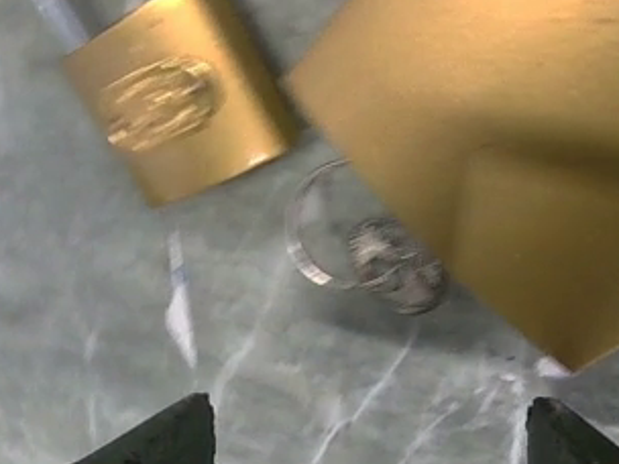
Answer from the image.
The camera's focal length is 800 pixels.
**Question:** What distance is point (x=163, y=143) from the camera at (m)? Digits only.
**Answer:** 0.145

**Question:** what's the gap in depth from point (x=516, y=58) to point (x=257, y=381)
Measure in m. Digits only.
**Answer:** 0.085

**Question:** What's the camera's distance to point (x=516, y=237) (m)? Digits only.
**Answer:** 0.116

